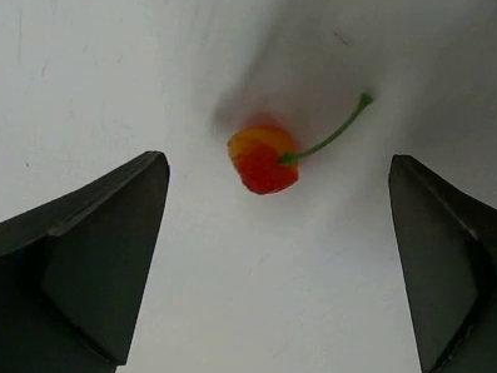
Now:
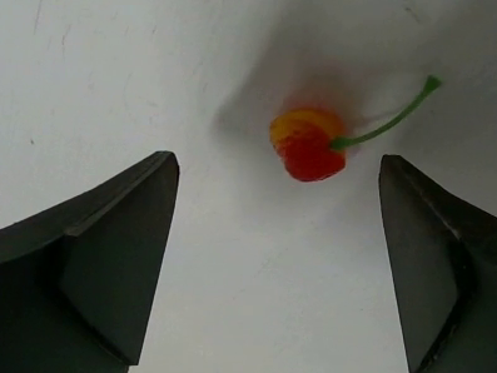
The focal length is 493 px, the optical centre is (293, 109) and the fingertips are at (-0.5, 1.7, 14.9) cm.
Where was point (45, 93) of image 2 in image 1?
[35, 119]
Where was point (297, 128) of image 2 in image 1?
[246, 145]
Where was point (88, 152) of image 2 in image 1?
[78, 172]
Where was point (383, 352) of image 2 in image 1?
[393, 353]
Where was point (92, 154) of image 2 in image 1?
[81, 174]
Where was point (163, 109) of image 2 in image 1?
[137, 131]
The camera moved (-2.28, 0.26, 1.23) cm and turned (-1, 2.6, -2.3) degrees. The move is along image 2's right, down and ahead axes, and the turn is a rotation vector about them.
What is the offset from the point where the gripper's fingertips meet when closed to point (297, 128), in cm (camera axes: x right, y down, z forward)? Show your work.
In image 1: (246, 145)
Lens distortion: small
With the camera's turn undone = (246, 145) rotated by (1, -2.6, 2.3) degrees = (222, 134)
Disparity in x = 222 - 297 = -75 px
Pixels from centre = 222 - 293 = -71 px
Depth = (focal length · move right - pixels from centre · move ahead) / disparity = (493 · (-2.28) - (-71) · 1.23) / (-75) = (-1124.04 - (-87.33)) / (-75) = -1036.71 / (-75) = 13.8 cm
Right of the camera = (x - centre x) · depth / focal length = (297 - 293) · 13.8 / 493 = 0.1 cm
Down from the camera = (y - centre y) · depth / focal length = (128 - 109) · 13.8 / 493 = 0.5 cm
Offset = (right, down, depth) - fingertips = (0.1, 0.5, 13.8) - (-0.5, 1.7, 14.9) = (0.6, -1.2, -1.1) cm
Between the fingers? maybe
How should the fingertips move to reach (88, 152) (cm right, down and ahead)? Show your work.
In image 1: (78, 172)
Lens distortion: small
With the camera's turn undone = (78, 172) rotated by (1, -2.6, 2.3) degrees = (49, 155)
Disparity in x = 49 - 88 = -39 px
Pixels from centre = 49 - 293 = -244 px
Depth = (focal length · move right - pixels from centre · move ahead) / disparity = (493 · (-2.28) - (-244) · 1.23) / (-39) = (-1124.04 - (-300.12)) / (-39) = -823.92 / (-39) = 21.1 cm
Right of the camera = (x - centre x) · depth / focal length = (88 - 293) · 21.1 / 493 = -8.8 cm
Down from the camera = (y - centre y) · depth / focal length = (152 - 109) · 21.1 / 493 = 1.8 cm
Offset = (right, down, depth) - fingertips = (-8.8, 1.8, 21.1) - (-0.5, 1.7, 14.9) = (-8.3, 0.1, 6.2) cm
Between the fingers? no
